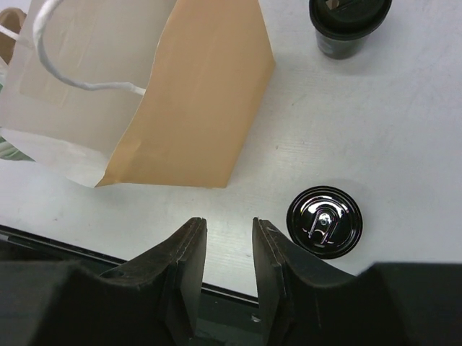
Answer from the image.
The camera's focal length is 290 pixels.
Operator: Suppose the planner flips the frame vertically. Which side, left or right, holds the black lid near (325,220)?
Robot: right
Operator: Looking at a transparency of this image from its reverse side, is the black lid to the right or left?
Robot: left
